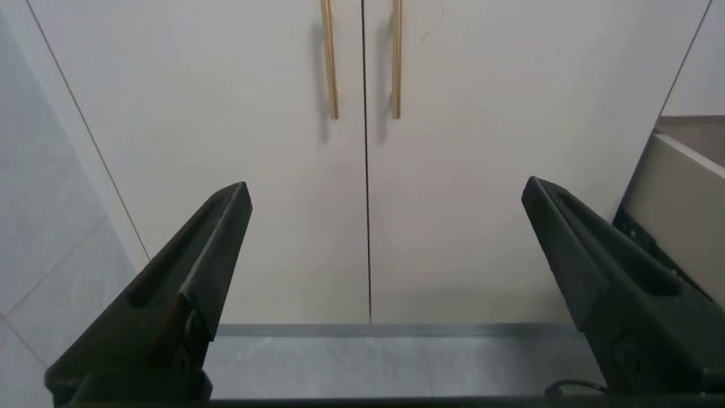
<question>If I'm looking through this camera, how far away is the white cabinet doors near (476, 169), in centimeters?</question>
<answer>~55.0 cm</answer>
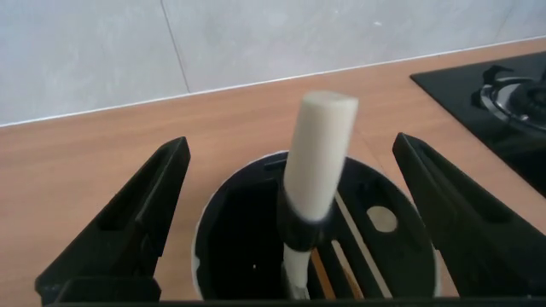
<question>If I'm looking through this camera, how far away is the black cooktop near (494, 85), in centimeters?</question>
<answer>~59.0 cm</answer>
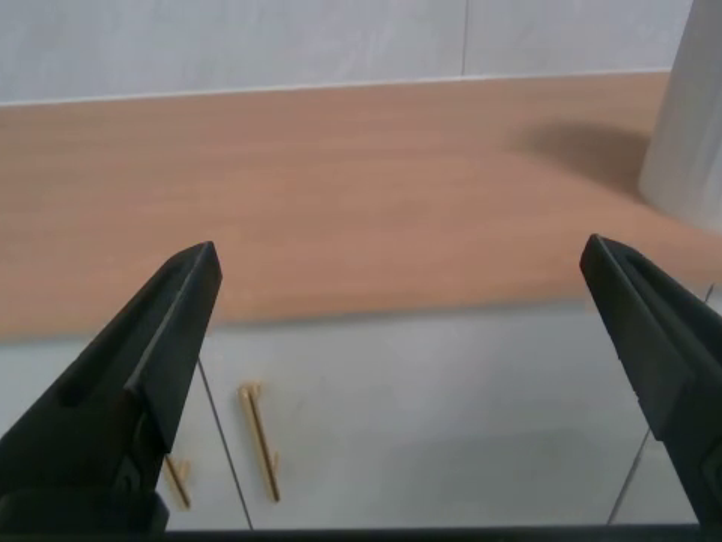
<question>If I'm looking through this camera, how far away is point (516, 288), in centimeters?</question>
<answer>~33.3 cm</answer>
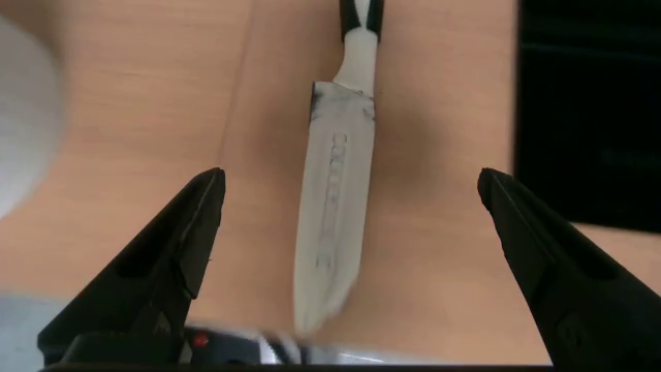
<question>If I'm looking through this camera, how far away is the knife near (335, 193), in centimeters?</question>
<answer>~20.4 cm</answer>
